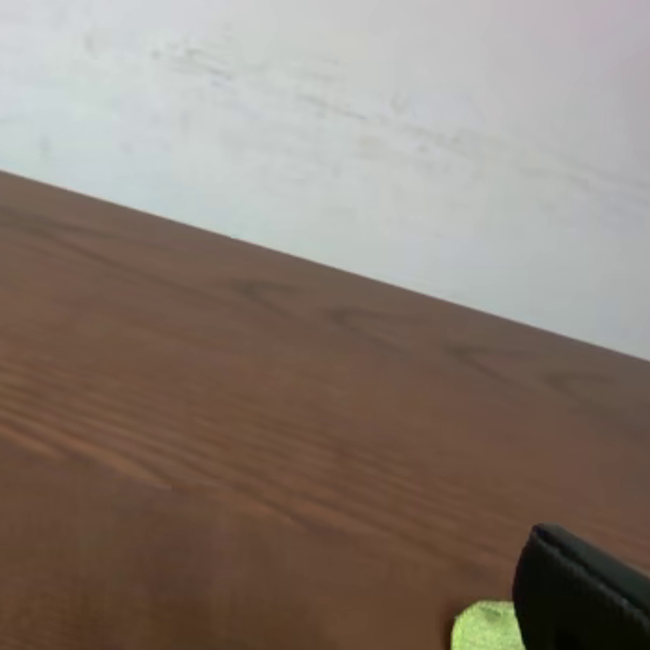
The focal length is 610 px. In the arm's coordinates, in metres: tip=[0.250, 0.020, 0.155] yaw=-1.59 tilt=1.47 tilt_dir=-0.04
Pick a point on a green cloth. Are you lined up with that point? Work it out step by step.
Green cloth: at (485, 636)
Spot straight below the gripper: below the picture
Offset right in the picture ~ 0.167 m
Offset up in the picture ~ 0.109 m
Picture right, in the arm's axes = (cos(yaw), sin(yaw)) = (cos(-1.59), sin(-1.59)) = (-0.019, -1.000)
Picture up, in the arm's axes = (-sin(yaw), cos(yaw)) = (1.000, -0.019)
Move = offset right * picture right + offset up * picture up = 0.167 * (-0.019, -1.000) + 0.109 * (1.000, -0.019) = (0.106, -0.169) m
Goal = tip + move = (0.250, 0.020) + (0.106, -0.169) = (0.356, -0.149) m
Distance to move = sqrt(0.106**2 + (-0.169)**2) = 0.199 m
Lined up (within 0.02 m)? 0.199 >= 0.02, so no
